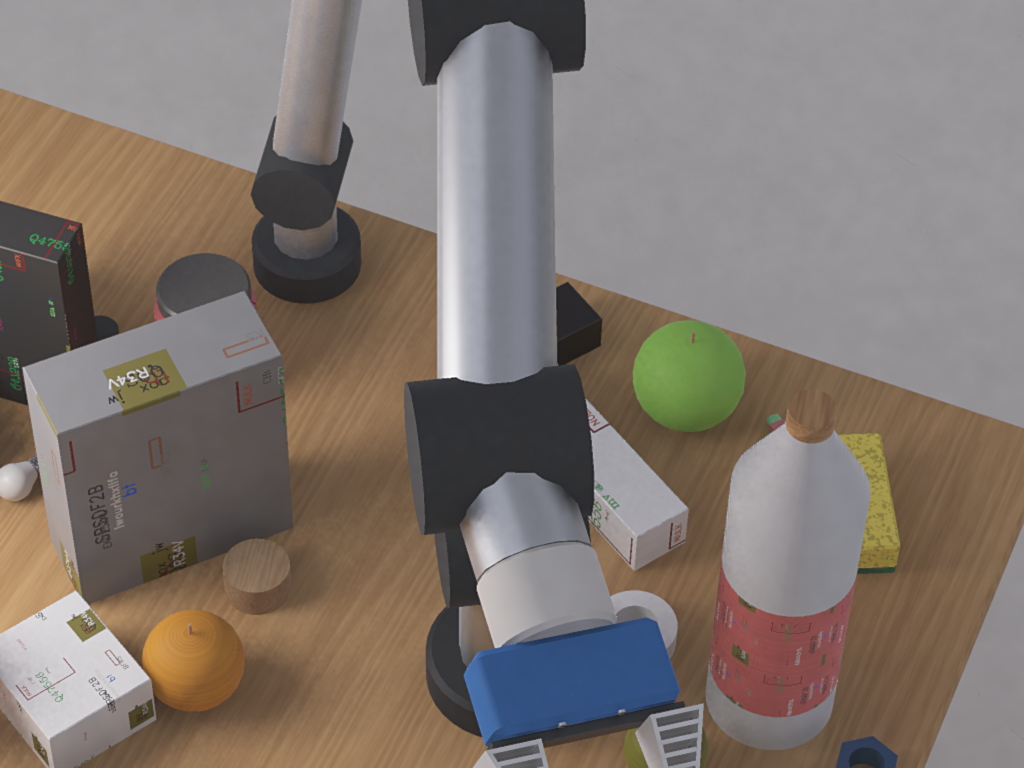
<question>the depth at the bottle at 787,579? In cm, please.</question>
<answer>188cm</answer>
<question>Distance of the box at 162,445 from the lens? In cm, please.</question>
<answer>200cm</answer>
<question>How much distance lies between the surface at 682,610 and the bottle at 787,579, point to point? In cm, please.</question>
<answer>23cm</answer>
